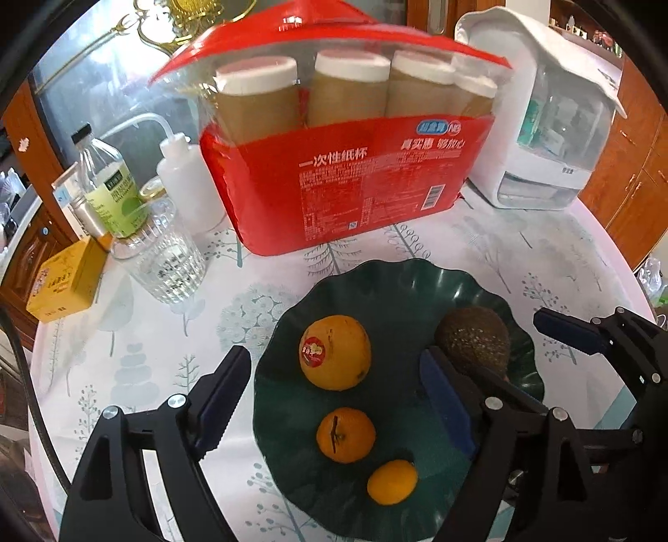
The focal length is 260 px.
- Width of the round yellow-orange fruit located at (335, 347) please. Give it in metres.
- About 0.048 m, judging by the image.
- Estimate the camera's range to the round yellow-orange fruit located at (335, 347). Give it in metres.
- Estimated at 0.158 m.
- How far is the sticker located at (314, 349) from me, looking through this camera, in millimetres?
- Maybe 162 mm.
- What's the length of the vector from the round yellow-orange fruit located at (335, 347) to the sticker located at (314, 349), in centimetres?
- Approximately 1.4 cm.
